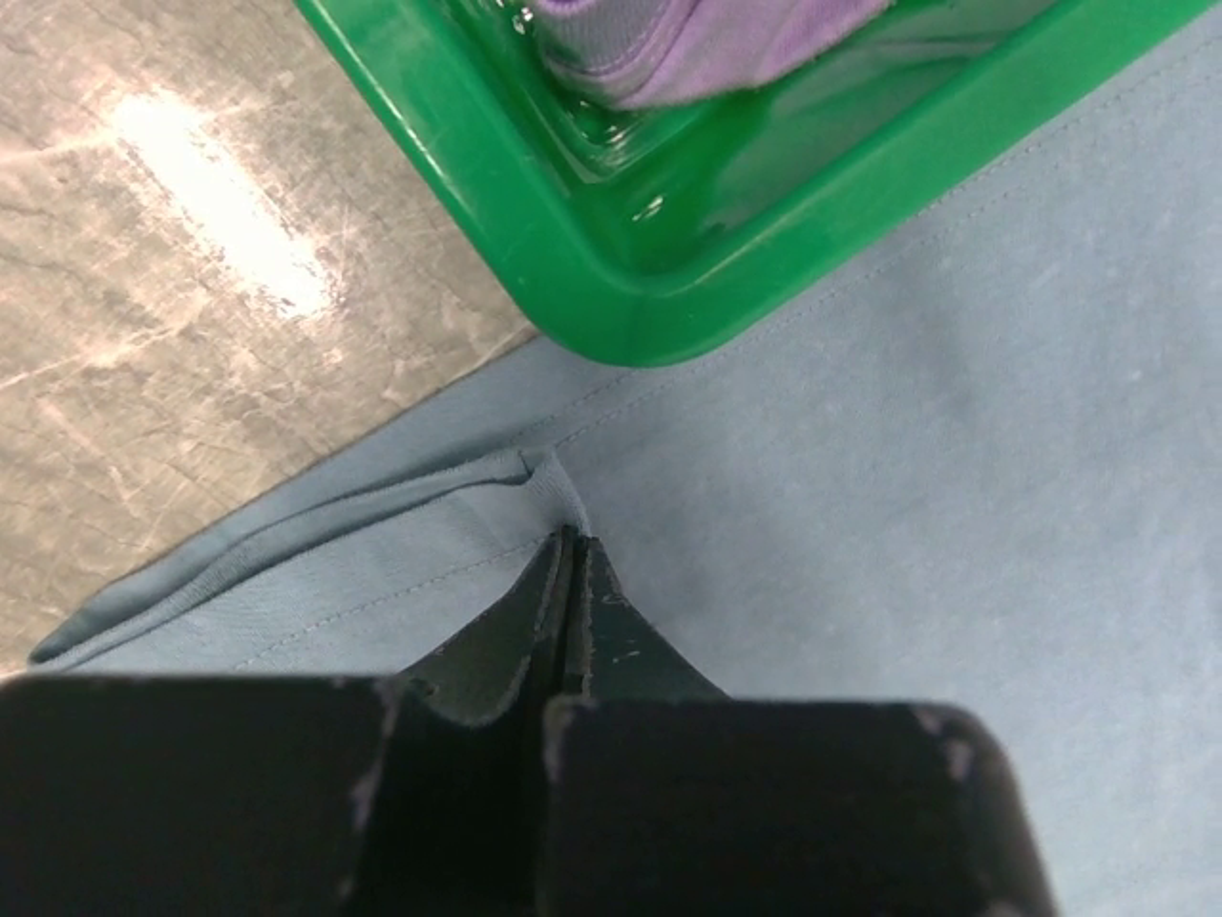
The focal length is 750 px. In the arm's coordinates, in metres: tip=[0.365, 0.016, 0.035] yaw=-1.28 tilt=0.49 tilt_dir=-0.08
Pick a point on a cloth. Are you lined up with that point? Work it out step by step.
Cloth: at (940, 486)
Where the gripper would land: (564, 501)
Error right in the picture ≈ 0.094 m
Error up in the picture ≈ -0.003 m
Picture right, in the arm's axes = (cos(yaw), sin(yaw)) = (cos(-1.28), sin(-1.28)) = (0.287, -0.958)
Picture up, in the arm's axes = (-sin(yaw), cos(yaw)) = (0.958, 0.287)
Move = error right × picture right + error up × picture up = 0.094 × (0.287, -0.958) + (-0.003) × (0.958, 0.287) = (0.024, -0.091) m
Goal = tip + move = (0.365, 0.016) + (0.024, -0.091) = (0.389, -0.075) m
Length of the move = √(0.024² + (-0.091)²) = 0.094 m
Lined up (within 0.02 m)? 0.094 ≥ 0.02, so no
